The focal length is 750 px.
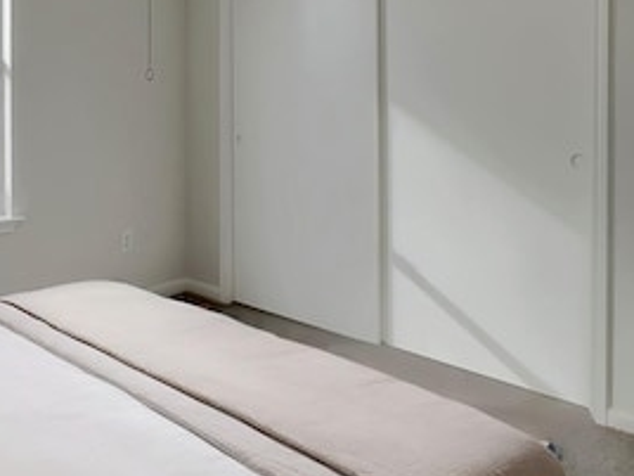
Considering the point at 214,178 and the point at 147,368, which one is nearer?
the point at 147,368

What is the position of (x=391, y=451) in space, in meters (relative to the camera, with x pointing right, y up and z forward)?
(0.13, -0.41, 1.54)

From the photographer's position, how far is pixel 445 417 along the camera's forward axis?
1721 mm

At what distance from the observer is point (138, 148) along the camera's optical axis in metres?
4.29

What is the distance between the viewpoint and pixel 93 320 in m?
2.21

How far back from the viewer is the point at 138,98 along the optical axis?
4.25m

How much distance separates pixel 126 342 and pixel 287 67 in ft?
7.91

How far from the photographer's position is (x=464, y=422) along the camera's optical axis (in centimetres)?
171

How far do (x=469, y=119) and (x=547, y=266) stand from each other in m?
0.71

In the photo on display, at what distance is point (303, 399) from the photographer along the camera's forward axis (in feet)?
5.74

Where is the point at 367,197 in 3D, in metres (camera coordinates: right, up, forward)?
(0.23, 0.20, 3.87)

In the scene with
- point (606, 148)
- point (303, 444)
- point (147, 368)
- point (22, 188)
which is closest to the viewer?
point (303, 444)

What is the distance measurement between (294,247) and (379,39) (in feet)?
3.94

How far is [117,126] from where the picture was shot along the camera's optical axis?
4.15 metres

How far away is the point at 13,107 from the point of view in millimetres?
3598

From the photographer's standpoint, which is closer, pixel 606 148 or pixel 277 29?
pixel 606 148

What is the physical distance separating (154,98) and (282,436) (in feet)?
10.4

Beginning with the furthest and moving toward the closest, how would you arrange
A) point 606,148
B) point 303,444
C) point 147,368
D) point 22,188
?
point 22,188
point 606,148
point 147,368
point 303,444

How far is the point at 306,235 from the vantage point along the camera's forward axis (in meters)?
4.15

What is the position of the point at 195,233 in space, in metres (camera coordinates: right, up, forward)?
(-0.78, 0.03, 4.68)

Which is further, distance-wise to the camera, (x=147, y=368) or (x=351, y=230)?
(x=351, y=230)

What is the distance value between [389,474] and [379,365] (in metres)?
2.21

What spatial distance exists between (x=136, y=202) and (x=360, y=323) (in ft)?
4.80
